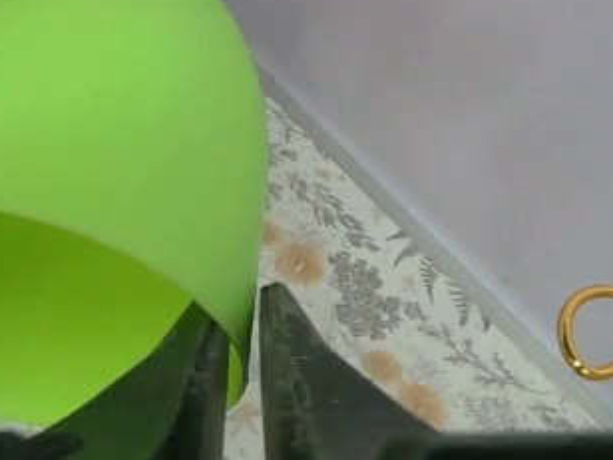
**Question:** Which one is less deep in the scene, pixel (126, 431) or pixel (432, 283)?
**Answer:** pixel (126, 431)

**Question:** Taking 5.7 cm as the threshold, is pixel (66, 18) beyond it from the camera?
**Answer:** yep

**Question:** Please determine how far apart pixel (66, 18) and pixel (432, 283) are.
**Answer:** approx. 55.7 cm

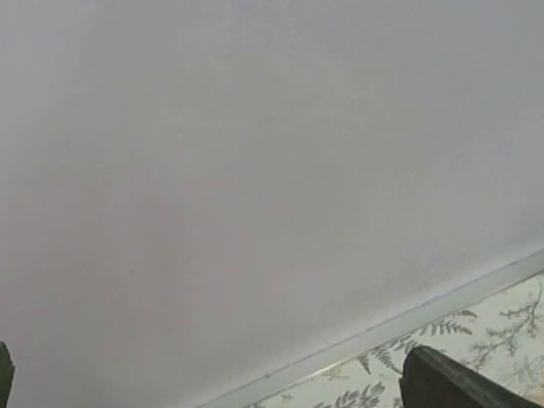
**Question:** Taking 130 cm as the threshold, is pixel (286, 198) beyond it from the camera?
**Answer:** nope

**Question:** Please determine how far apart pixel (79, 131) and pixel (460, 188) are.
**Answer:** approx. 32.3 cm

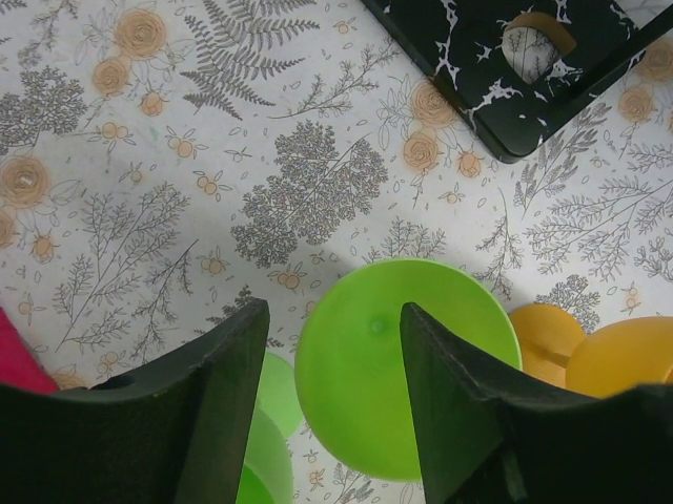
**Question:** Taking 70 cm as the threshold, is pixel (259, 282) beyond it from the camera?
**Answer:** nope

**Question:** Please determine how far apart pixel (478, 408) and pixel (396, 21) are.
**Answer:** approx. 31.3 cm

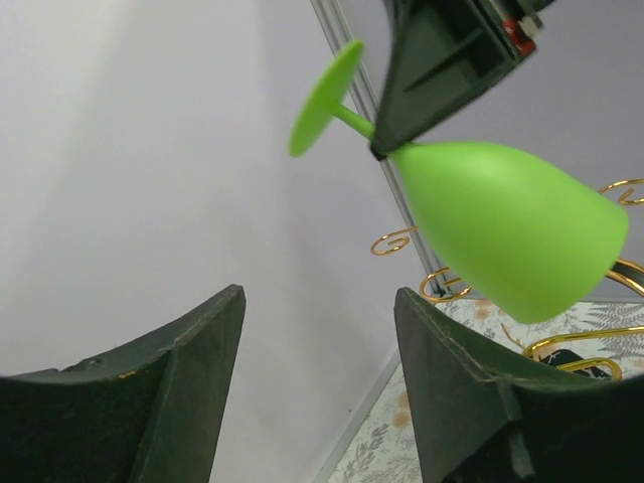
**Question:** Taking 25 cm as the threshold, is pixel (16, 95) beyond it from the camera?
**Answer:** yep

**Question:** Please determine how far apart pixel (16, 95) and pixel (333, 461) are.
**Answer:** approx. 61.9 cm

